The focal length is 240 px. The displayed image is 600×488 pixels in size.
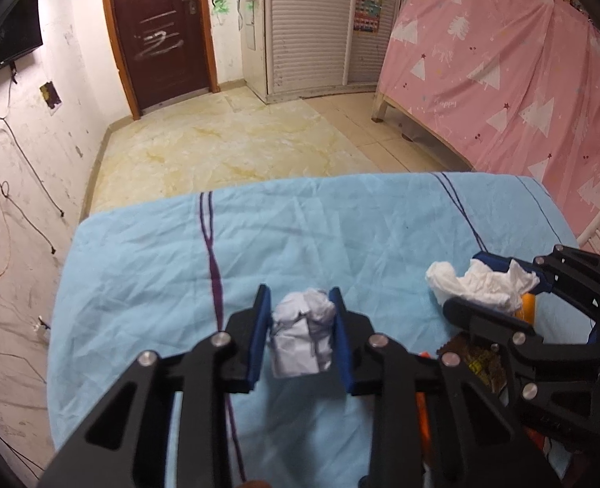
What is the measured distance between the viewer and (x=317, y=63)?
1624 millimetres

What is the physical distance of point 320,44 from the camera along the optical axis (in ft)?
4.84

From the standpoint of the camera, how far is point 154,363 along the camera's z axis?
0.06 m

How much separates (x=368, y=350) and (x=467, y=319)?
0.227 feet

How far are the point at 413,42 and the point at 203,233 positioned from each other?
1.70 metres

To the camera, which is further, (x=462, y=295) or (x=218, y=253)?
(x=218, y=253)

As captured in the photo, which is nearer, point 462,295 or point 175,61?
point 462,295

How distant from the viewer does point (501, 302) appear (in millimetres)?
96

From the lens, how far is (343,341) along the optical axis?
83 mm

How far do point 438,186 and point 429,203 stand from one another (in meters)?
0.03

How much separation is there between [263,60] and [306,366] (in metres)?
1.99

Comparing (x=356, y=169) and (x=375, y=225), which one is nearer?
(x=375, y=225)

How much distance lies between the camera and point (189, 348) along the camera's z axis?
0.373ft

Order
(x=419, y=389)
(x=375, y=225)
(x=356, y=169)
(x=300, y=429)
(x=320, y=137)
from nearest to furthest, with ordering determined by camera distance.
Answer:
(x=419, y=389) < (x=300, y=429) < (x=375, y=225) < (x=356, y=169) < (x=320, y=137)

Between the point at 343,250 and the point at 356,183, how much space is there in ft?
0.21

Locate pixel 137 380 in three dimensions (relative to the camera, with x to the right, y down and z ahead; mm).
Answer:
(-49, 42, 53)

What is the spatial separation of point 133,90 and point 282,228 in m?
2.48

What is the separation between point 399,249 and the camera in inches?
6.06

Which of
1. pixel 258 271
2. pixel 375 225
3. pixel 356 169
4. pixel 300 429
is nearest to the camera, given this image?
pixel 300 429

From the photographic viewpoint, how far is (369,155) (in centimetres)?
142.5

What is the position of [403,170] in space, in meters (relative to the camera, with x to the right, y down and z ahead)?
(0.638, -0.447, 1.364)

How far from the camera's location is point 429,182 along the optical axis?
193 mm

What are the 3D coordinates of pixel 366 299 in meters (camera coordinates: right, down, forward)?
(0.039, 0.032, 0.135)
